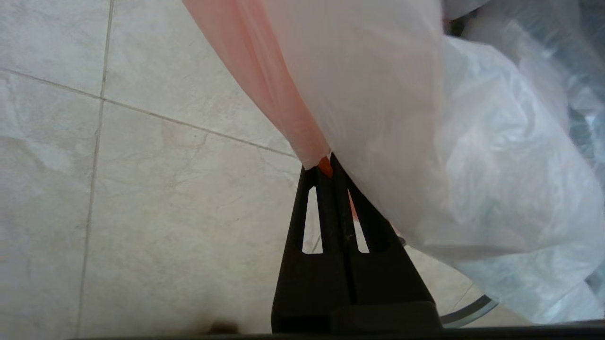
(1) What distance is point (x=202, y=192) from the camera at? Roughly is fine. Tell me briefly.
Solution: Close to 40 centimeters.
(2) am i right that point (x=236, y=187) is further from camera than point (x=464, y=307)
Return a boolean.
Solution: False
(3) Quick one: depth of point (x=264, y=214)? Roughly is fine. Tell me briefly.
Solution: That's 43 centimeters.
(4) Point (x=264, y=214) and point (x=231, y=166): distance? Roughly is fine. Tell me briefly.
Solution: ~8 centimeters
